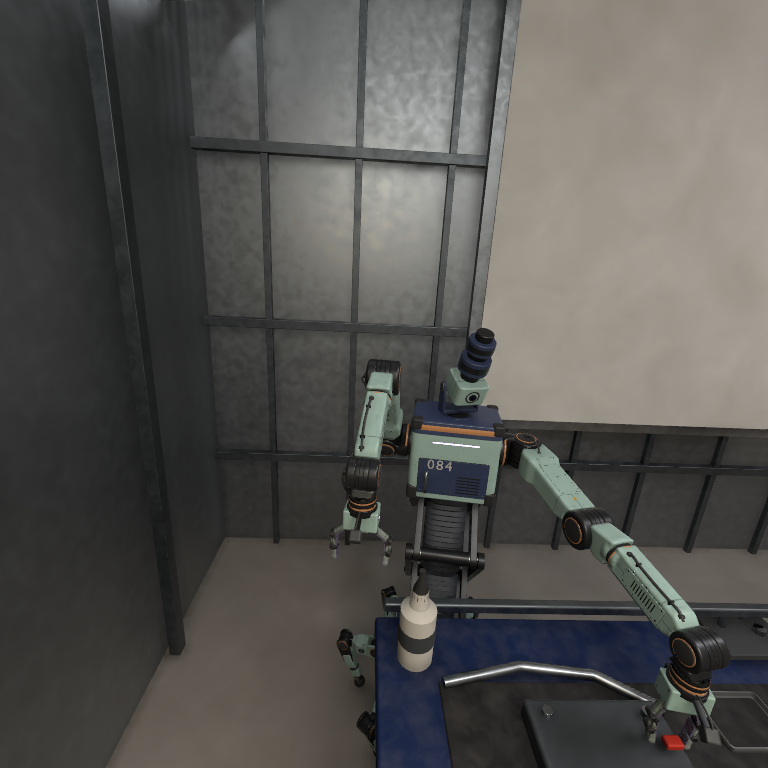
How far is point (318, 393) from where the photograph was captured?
94.28 inches

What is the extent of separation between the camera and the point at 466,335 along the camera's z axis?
7.389ft

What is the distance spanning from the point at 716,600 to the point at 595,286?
196.4 cm

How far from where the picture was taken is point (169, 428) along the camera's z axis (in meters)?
1.844

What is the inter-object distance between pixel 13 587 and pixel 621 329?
8.646ft

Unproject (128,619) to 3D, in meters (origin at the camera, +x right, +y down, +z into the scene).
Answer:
(-0.986, 0.909, 1.574)

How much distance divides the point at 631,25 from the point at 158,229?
222.5 cm

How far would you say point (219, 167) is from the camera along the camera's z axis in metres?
2.028

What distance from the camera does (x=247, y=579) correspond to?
233.7 centimetres

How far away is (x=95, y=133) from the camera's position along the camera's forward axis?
1.279 metres

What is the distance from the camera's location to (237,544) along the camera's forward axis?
102.74 inches

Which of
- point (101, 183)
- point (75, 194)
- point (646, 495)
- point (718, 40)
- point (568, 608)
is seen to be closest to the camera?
point (568, 608)

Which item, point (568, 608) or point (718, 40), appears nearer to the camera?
point (568, 608)

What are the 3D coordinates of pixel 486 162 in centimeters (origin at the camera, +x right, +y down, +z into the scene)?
(49.9, -107.8, 198.6)

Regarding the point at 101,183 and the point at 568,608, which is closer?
the point at 568,608

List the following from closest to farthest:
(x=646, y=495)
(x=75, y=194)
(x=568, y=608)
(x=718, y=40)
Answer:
(x=568, y=608), (x=75, y=194), (x=718, y=40), (x=646, y=495)

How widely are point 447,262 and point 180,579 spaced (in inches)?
83.37

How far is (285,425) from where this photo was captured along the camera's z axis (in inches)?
96.39

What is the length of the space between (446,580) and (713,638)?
0.873 metres

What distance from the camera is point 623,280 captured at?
2120 mm

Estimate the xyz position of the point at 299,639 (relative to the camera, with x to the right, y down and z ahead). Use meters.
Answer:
(-0.412, 1.247, 1.991)

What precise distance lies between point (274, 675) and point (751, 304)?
9.891ft

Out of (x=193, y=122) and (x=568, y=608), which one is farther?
(x=193, y=122)
